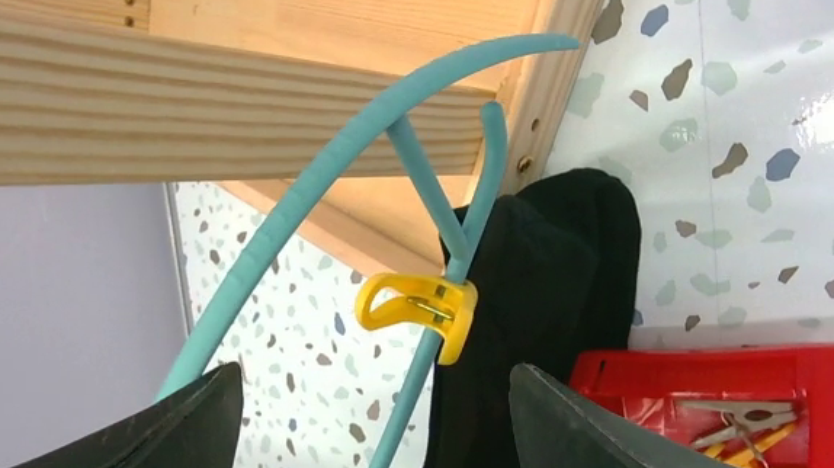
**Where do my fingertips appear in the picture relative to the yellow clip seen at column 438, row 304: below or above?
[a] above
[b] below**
[b] below

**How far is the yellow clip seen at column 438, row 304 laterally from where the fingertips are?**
right: 1.9 centimetres

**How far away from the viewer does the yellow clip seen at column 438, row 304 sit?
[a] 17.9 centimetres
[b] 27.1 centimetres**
[a] 17.9 centimetres

